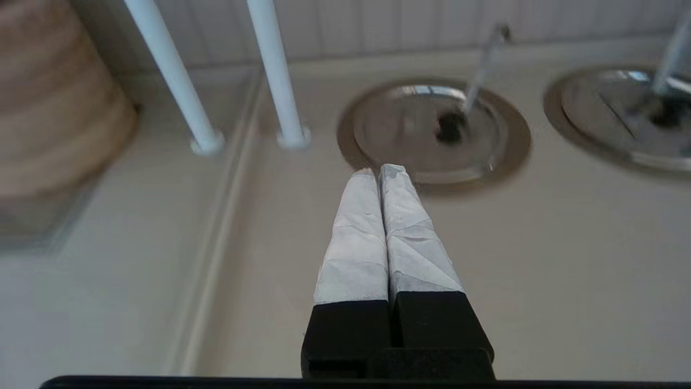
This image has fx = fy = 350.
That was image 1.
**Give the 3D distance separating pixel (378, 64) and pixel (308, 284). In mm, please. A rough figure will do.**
499

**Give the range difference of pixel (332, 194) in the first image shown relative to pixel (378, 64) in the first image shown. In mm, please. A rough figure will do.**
-216

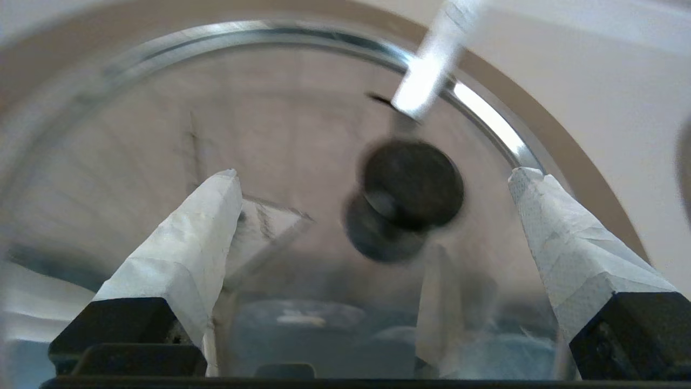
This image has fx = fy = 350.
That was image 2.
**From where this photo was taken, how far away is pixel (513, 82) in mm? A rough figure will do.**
234

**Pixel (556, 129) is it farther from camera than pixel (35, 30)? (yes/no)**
Yes

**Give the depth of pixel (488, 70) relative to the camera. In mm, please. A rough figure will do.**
235

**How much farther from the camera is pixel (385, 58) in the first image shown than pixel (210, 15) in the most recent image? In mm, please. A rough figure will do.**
526

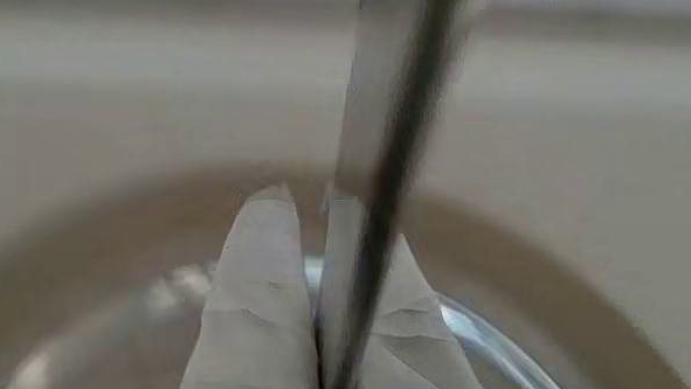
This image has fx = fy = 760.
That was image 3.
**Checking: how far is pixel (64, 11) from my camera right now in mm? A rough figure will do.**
302

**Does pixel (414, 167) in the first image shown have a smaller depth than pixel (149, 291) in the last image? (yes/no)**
No

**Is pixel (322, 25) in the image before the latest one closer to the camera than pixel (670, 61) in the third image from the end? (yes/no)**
Yes

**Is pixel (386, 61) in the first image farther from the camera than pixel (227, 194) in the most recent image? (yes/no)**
Yes

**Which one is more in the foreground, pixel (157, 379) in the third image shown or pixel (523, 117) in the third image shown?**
pixel (157, 379) in the third image shown

